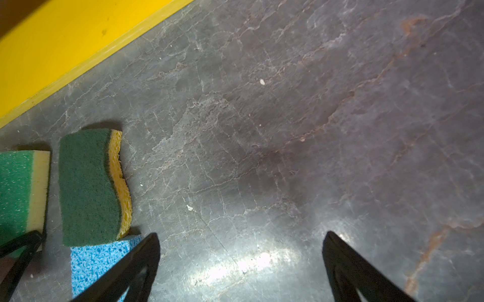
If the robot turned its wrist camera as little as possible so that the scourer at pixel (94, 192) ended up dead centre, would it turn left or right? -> left
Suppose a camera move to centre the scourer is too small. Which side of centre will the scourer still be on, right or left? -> left
